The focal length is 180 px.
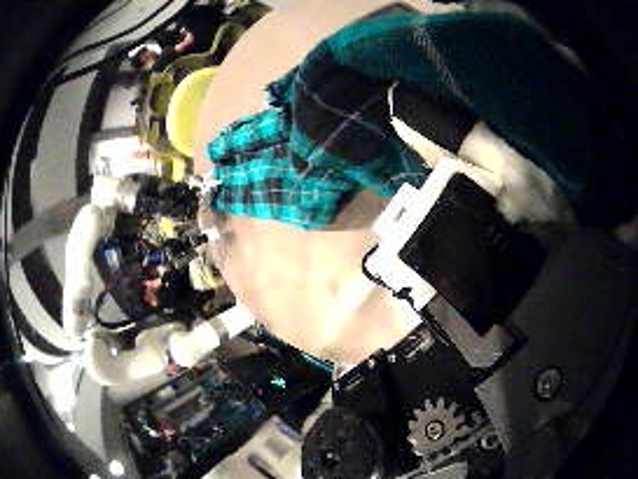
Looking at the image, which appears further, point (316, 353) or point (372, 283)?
point (316, 353)

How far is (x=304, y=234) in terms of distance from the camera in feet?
1.02

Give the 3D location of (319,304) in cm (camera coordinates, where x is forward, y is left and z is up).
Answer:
(32.9, 0.0, -12.7)

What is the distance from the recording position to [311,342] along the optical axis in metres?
0.37

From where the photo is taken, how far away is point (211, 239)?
54.8cm

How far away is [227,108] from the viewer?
14.58 inches

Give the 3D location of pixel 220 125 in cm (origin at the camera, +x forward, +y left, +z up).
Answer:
(39.8, 27.1, 32.0)

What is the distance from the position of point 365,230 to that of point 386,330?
170 mm

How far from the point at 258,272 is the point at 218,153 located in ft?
0.96

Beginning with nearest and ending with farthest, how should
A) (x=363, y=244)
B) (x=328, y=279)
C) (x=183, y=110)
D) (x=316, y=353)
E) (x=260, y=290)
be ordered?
(x=363, y=244) → (x=328, y=279) → (x=316, y=353) → (x=260, y=290) → (x=183, y=110)

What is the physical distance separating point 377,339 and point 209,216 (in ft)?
1.93

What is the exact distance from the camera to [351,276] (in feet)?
0.91

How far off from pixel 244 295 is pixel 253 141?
423 mm

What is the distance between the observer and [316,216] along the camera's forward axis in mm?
269

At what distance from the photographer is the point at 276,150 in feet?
0.91

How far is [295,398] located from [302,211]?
0.55 meters

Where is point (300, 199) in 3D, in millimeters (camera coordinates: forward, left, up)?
(272, 29, 62)

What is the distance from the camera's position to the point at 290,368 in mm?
505

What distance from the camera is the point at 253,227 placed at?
1.285 ft

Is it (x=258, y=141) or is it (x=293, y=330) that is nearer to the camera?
(x=258, y=141)

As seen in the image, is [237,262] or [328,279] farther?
[237,262]

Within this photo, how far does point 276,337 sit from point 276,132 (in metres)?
0.62

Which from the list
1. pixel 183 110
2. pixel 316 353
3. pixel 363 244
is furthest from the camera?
pixel 183 110
